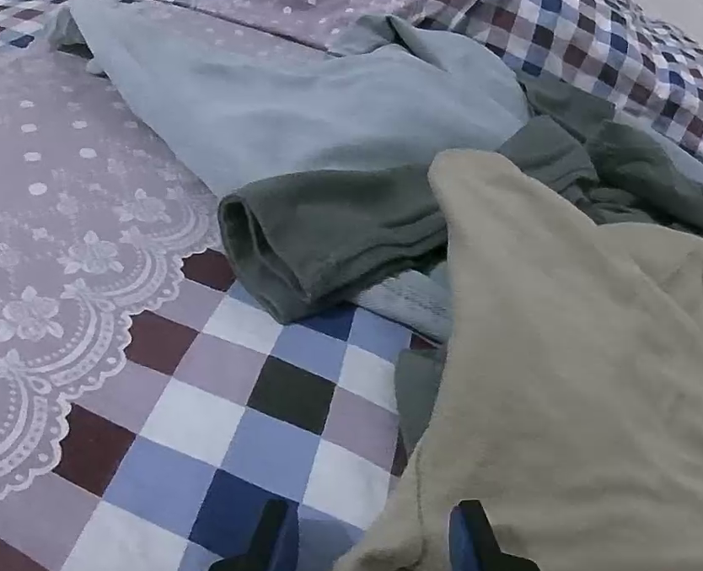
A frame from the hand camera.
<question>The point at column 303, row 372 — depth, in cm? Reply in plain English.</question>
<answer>From the viewpoint of this photo, the point at column 303, row 372 is 17.0 cm away.</answer>
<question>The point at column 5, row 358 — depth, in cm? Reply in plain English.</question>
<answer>From the viewpoint of this photo, the point at column 5, row 358 is 13.2 cm away.</answer>
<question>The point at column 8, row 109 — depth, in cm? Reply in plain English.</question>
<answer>From the viewpoint of this photo, the point at column 8, row 109 is 24.1 cm away.</answer>
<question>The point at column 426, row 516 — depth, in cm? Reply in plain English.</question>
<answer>From the viewpoint of this photo, the point at column 426, row 516 is 12.7 cm away.</answer>
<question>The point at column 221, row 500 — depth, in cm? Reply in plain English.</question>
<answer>From the viewpoint of this photo, the point at column 221, row 500 is 12.3 cm away.</answer>
